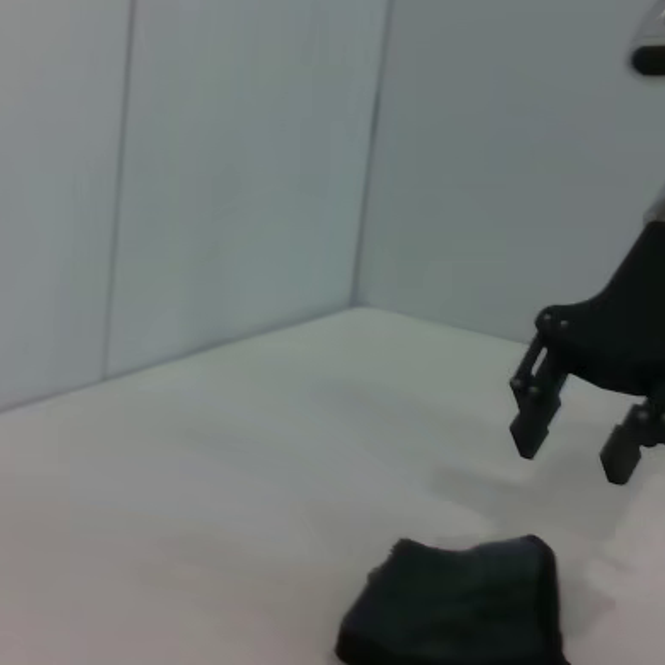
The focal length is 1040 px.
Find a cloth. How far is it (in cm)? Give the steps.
Position in the image: (459, 607)
Edge pixels: (355, 600), (558, 600)
Size in pixels = 558 - 355 = 203 px
Actual size ~ 9.6 cm
Depth = focal length * actual size / size in pixels = 1040 * 9.6 / 203 = 49.2 cm
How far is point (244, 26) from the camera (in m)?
0.816
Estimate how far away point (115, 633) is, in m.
0.447
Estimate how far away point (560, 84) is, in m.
0.969
